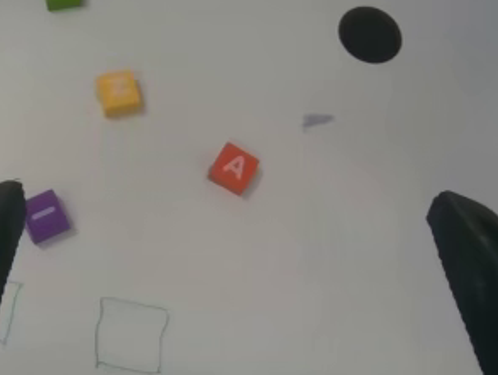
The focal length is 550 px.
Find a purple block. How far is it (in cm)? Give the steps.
Location: (46, 219)
Edges: (34, 197), (54, 236)
Apparent size = √((54 - 34)² + (236 - 197)²) = 44 px
Real size ≈ 3.2 cm
Depth = focal length · real size / apparent size = 550 · 3.2 / 44 = 40.0 cm
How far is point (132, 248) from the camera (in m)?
0.418
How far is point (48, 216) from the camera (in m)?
0.400
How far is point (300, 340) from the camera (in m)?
0.413
